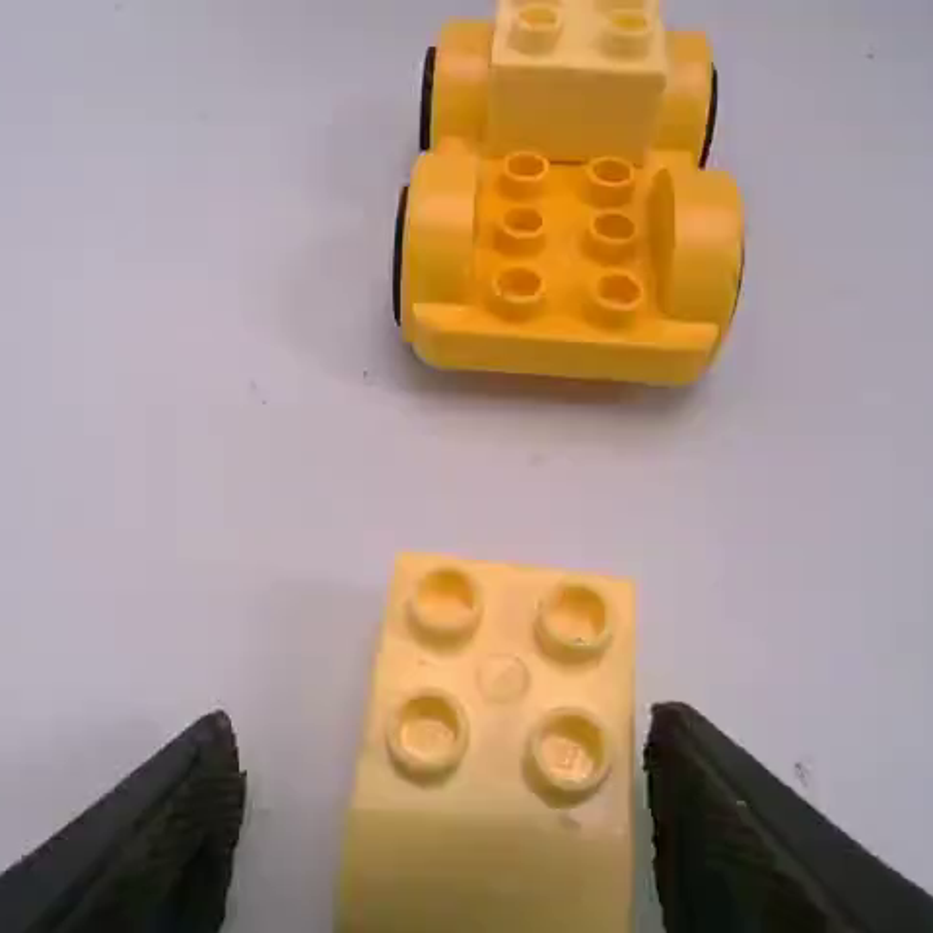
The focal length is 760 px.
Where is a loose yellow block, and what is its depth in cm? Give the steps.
Location: (504, 710)
Edges: (360, 743), (634, 743)
Apparent span = 634 − 360 = 274 px
Actual span ≈ 3.1 cm
Distance from the camera = focal length × actual span / apparent span = 760 × 3.1 / 274 = 8.6 cm
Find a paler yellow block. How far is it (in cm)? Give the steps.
Location: (580, 94)
Edges: (488, 80), (669, 80)
Apparent span = 669 − 488 = 181 px
Actual span ≈ 3.3 cm
Distance from the camera = focal length × actual span / apparent span = 760 × 3.3 / 181 = 13.9 cm
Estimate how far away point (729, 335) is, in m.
0.153
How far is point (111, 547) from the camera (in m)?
0.126
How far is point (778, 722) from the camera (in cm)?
11.1
